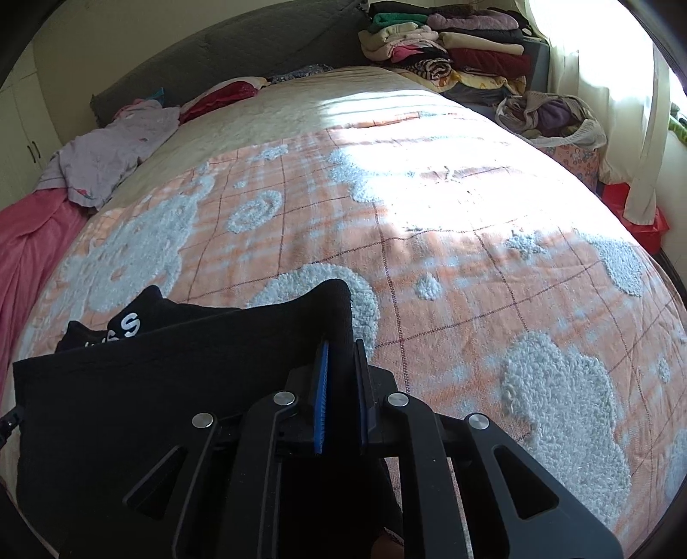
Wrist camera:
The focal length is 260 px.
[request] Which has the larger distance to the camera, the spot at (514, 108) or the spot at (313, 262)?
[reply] spot at (514, 108)
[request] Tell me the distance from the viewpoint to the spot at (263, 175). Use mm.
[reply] 311
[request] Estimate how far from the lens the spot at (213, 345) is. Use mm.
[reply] 142
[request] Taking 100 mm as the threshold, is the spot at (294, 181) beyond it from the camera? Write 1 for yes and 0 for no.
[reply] 1
